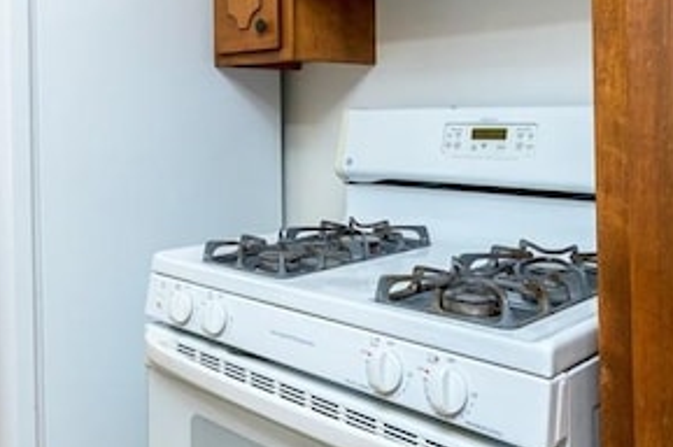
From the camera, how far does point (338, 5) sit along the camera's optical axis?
1737mm

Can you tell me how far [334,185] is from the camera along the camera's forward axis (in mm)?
1969

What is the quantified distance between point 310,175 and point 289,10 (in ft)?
1.75

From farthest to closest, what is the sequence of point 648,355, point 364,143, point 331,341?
1. point 364,143
2. point 331,341
3. point 648,355

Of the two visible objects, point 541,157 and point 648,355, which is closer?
point 648,355

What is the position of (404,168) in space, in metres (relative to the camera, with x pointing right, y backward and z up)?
(0.14, -1.69, 0.13)

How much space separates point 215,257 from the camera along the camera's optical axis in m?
1.43

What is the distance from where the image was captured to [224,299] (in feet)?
4.09

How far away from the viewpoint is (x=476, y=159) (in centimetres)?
157

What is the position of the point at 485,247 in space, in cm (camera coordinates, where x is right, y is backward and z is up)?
(29, -158, -4)

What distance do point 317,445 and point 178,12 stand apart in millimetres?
1044

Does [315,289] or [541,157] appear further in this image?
[541,157]

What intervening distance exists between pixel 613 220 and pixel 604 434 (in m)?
0.23

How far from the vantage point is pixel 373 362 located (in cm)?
103

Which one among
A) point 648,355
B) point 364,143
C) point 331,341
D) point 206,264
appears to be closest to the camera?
point 648,355

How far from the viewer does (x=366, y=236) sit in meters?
1.53

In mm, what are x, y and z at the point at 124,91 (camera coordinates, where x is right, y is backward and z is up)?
(-478, -1590, 295)

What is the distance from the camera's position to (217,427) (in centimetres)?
130

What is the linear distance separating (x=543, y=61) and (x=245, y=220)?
81cm

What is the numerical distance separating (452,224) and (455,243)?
4 centimetres

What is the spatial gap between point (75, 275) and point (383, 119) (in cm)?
78

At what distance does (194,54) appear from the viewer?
173cm
